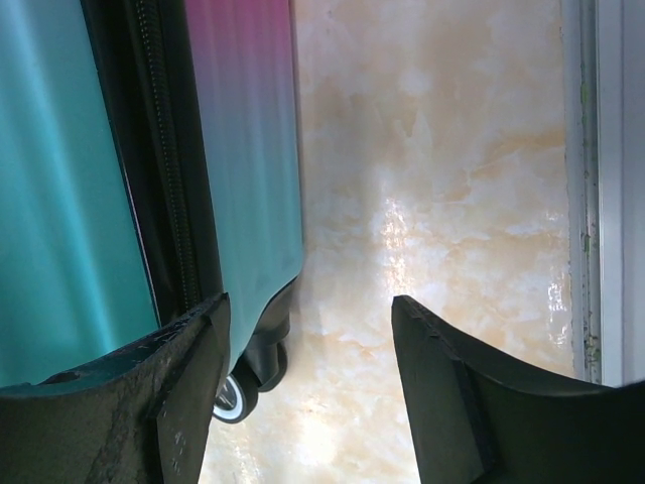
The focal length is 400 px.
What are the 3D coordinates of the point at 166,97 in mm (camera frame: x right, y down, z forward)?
(-52, -49, 131)

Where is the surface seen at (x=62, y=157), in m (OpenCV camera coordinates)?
(-0.073, -0.025, 0.110)

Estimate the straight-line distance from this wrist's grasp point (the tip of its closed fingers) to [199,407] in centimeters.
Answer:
5.6

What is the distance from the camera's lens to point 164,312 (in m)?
0.142

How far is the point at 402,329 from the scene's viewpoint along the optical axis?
13.2 centimetres

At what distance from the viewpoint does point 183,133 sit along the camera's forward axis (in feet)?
0.455

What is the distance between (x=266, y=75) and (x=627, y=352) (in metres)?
0.237

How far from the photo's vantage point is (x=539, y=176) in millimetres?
194

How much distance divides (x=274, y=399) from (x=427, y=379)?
24.6 centimetres

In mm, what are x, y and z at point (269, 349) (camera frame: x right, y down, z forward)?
(-35, 69, 262)

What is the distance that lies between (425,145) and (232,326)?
0.136m

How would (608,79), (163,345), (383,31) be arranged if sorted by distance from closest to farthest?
(163,345) → (608,79) → (383,31)

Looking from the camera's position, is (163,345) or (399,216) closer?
(163,345)

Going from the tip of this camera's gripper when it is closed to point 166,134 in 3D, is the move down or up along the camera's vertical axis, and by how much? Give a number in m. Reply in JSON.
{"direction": "up", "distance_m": 0.058}

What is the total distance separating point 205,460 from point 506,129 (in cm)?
39.7

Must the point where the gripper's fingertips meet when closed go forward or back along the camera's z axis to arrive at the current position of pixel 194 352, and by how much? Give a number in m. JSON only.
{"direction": "back", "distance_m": 0.045}

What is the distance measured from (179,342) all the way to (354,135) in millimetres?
164

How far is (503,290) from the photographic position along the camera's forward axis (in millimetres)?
219

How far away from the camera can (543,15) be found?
0.174m

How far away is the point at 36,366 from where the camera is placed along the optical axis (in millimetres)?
110

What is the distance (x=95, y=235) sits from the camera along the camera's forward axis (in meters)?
0.118

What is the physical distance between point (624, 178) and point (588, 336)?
0.084 meters

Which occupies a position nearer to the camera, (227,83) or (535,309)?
(227,83)

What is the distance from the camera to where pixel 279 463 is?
1.132 ft

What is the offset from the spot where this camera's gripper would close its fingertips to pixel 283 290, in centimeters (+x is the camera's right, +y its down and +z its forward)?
(-2.0, 0.7, 8.9)

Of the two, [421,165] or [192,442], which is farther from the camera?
[421,165]

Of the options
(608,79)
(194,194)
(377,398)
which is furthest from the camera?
(377,398)
